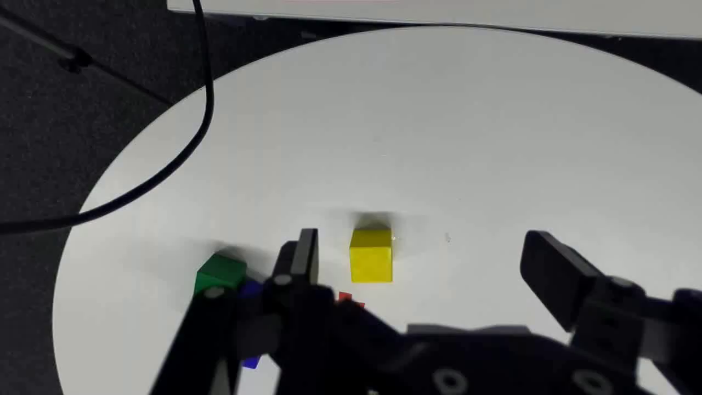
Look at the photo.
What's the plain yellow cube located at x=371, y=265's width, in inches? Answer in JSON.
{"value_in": 1.9}

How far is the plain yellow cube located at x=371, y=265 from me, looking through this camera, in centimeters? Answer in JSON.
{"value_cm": 44.6}

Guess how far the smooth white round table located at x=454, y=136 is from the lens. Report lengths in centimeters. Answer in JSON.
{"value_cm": 43.6}

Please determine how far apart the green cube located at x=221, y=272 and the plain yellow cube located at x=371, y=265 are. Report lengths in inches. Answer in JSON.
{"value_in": 7.9}

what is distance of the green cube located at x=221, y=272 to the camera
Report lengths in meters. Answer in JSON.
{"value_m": 0.494}

